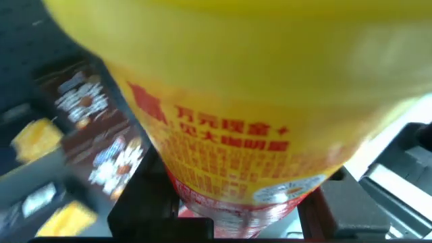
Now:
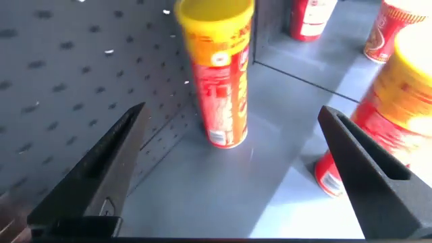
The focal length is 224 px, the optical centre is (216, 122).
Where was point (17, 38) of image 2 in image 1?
out of view
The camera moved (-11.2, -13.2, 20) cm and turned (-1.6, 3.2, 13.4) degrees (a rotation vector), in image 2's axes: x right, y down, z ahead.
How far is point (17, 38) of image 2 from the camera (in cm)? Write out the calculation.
Same point in image 1: out of view, so can't triangulate
Depth by eye ≈ 14.6 cm
